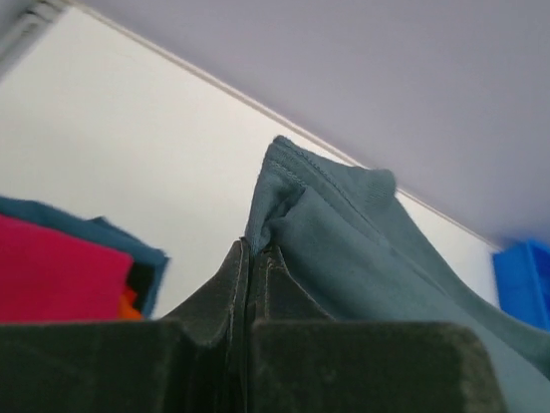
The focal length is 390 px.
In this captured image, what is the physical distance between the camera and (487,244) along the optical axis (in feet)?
2.75

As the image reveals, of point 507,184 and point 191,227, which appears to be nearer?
point 191,227

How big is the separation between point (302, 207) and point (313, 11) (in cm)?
45.9

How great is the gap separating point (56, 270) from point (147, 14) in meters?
0.42

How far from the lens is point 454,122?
0.61 metres

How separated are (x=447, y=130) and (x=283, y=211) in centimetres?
57.5

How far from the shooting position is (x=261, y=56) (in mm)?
600

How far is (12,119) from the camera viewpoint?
1.545 ft

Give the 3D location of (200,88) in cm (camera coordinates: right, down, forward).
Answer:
(-12.1, -19.2, 63.2)

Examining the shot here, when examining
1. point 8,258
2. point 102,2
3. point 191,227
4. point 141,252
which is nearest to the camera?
point 8,258

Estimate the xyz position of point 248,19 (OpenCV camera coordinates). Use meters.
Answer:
(-0.038, -0.267, 0.553)

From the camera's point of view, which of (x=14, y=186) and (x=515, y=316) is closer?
(x=14, y=186)

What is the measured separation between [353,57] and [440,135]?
206 millimetres

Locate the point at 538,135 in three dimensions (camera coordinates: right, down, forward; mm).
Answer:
(411, -111, 598)

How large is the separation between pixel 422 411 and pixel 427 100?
632mm

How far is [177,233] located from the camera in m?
0.51

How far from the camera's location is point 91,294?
1.129ft

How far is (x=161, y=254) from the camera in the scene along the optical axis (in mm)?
450

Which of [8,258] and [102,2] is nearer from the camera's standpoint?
[8,258]

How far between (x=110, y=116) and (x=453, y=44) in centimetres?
47.5

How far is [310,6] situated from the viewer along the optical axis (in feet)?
1.70

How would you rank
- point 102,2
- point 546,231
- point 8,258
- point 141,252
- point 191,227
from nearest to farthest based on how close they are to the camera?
1. point 8,258
2. point 141,252
3. point 191,227
4. point 102,2
5. point 546,231

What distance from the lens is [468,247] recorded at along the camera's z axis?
31.55 inches
